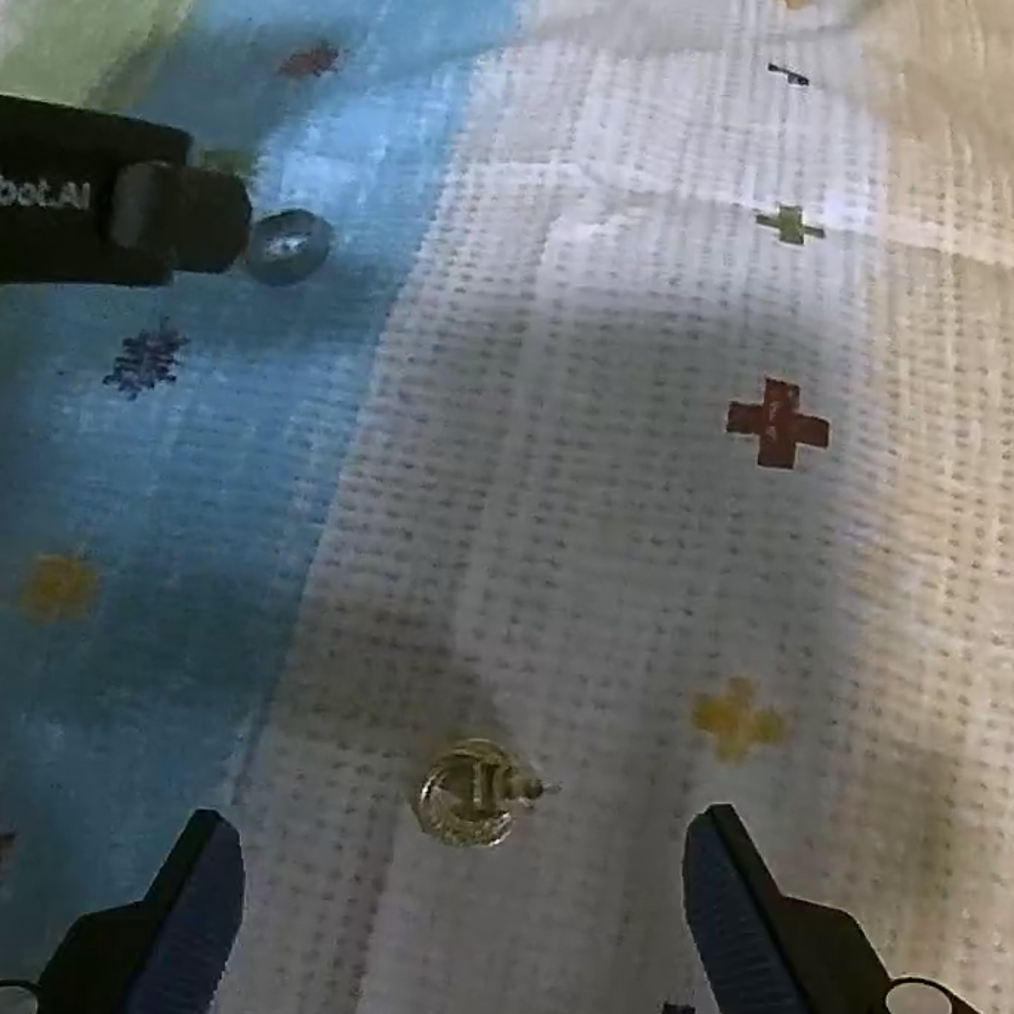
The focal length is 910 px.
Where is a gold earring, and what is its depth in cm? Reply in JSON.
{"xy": [469, 797], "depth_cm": 15.5}
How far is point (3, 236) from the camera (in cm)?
8.0
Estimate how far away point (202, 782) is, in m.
0.163
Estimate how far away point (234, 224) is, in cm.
15.4
